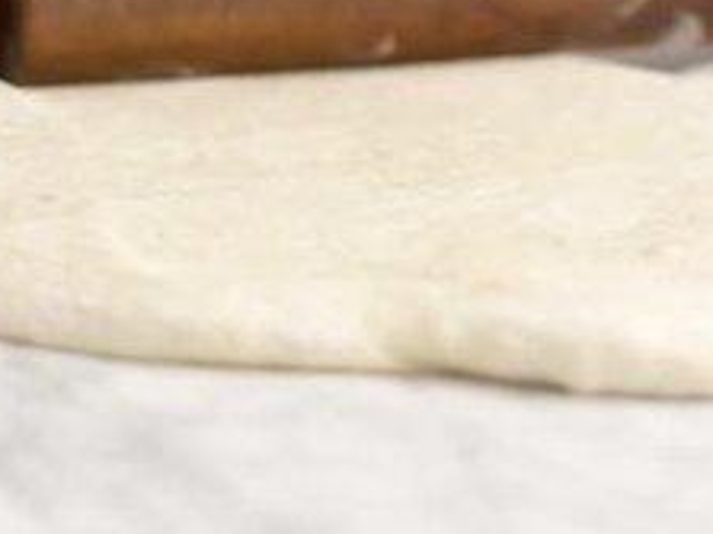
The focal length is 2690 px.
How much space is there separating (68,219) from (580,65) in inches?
11.0

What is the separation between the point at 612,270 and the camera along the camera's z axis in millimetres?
695

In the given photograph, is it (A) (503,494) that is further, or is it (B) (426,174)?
(B) (426,174)

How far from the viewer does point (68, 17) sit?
885mm

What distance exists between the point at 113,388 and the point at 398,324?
0.07 metres

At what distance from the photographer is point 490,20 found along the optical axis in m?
0.95

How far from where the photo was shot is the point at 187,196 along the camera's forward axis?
76 centimetres

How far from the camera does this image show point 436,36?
947 millimetres

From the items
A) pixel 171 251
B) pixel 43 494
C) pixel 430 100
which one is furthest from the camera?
pixel 430 100

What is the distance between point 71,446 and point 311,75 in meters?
0.36

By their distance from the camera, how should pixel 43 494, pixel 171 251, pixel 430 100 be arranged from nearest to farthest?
pixel 43 494 → pixel 171 251 → pixel 430 100

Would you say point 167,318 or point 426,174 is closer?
point 167,318

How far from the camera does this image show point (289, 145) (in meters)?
0.83

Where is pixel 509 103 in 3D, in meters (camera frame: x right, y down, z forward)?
(0.05, -0.05, 0.90)

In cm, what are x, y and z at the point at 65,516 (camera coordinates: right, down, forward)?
(-6, 5, 56)

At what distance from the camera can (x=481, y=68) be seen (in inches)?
37.7

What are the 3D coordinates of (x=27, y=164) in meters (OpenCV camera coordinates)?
(-0.10, -0.03, 0.80)

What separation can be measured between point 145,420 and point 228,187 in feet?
0.53

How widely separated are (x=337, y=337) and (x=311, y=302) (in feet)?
0.05

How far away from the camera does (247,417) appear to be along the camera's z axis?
63cm

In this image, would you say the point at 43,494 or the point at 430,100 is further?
the point at 430,100

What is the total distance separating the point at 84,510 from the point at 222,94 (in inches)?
14.1

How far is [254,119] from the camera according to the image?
867 millimetres
